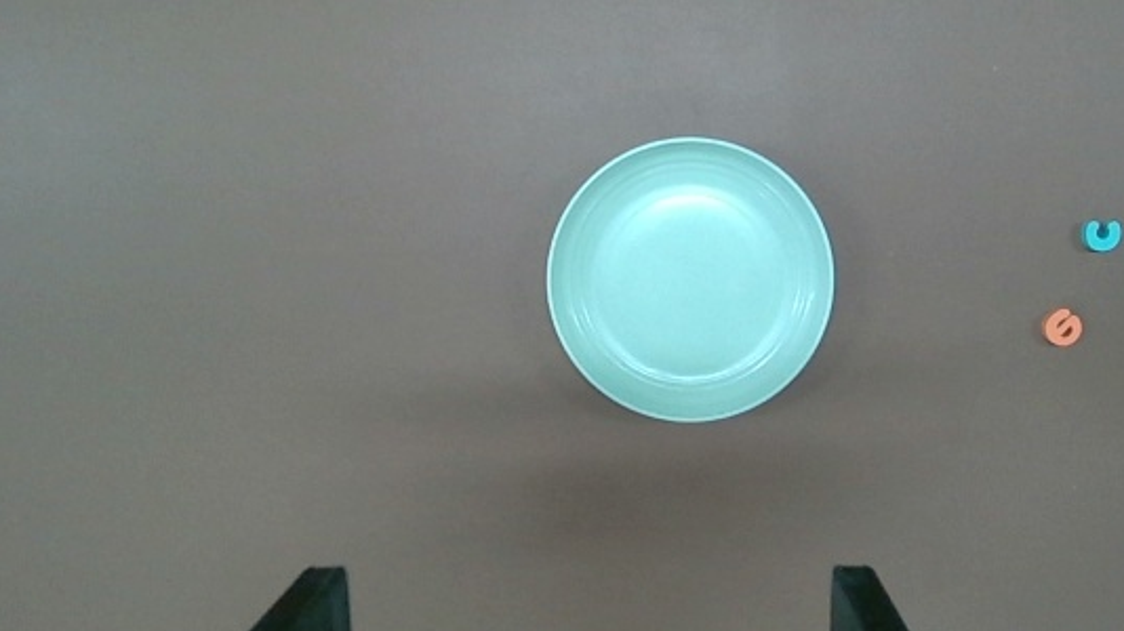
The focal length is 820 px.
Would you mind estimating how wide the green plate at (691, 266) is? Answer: 19.5 cm
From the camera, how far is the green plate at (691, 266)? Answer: 57.6 cm
